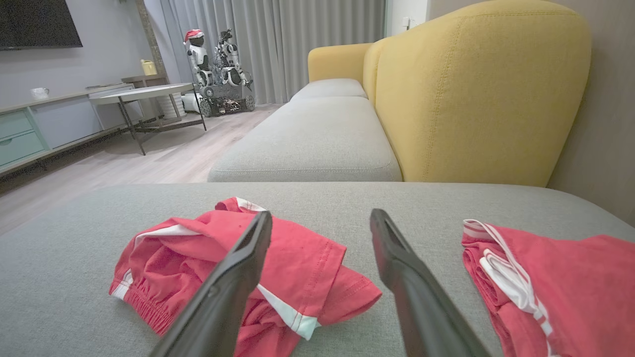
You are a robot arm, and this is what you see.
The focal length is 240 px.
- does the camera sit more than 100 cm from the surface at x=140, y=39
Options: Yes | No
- Yes
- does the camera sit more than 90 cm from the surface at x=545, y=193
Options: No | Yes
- No
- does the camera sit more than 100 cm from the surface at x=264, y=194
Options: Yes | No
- No
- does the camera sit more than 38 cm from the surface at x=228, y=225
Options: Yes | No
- No
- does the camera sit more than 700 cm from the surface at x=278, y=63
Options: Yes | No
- No
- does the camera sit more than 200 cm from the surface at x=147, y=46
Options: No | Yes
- Yes
